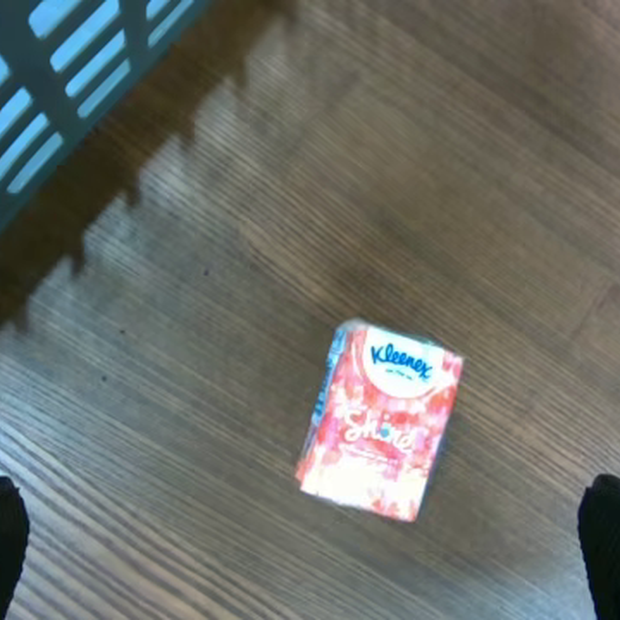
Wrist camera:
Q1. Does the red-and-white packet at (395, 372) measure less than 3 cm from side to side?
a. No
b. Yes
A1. a.

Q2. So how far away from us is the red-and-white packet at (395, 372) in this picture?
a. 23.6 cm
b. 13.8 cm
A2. a.

